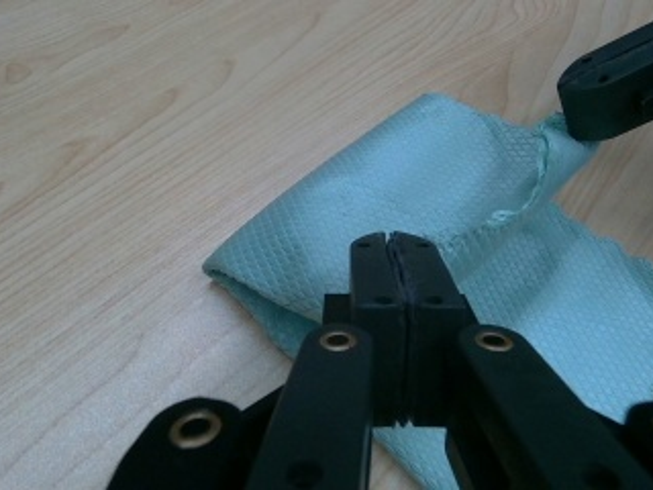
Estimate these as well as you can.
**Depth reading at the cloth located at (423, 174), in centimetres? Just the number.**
14.7

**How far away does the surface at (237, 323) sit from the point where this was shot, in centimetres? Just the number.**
15.3

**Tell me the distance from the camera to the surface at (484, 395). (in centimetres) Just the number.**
5.9

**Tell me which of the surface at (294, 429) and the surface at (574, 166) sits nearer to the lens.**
surface at (294, 429)

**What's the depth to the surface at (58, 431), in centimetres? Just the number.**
13.3

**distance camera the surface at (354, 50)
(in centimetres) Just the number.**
23.7

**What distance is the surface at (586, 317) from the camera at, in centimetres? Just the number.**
16.1

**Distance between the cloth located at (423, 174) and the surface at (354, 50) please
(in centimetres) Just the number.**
12.2

